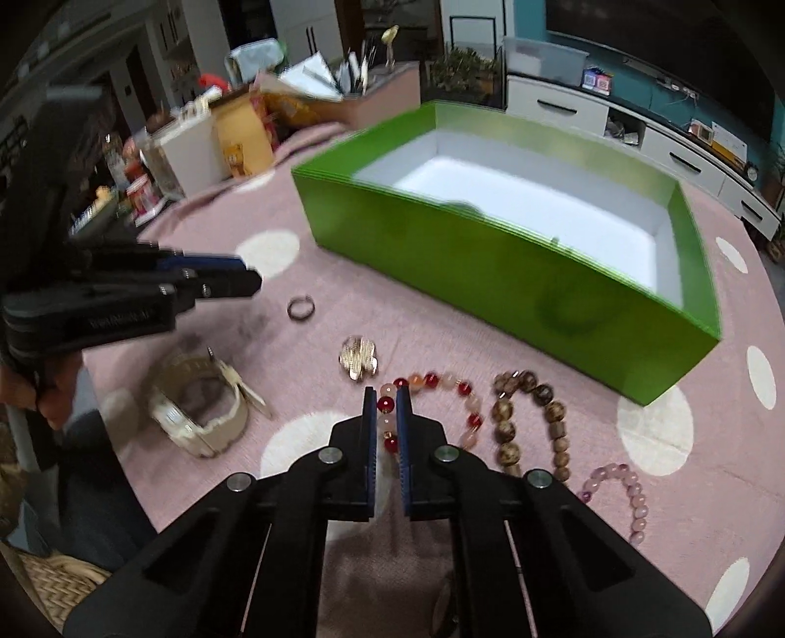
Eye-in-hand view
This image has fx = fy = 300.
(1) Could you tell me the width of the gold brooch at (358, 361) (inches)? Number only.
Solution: 0.8
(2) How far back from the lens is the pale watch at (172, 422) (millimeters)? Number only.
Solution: 121
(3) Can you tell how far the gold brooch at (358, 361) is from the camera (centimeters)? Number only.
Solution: 16.2
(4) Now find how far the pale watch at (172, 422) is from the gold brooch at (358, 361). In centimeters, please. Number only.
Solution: 10.9
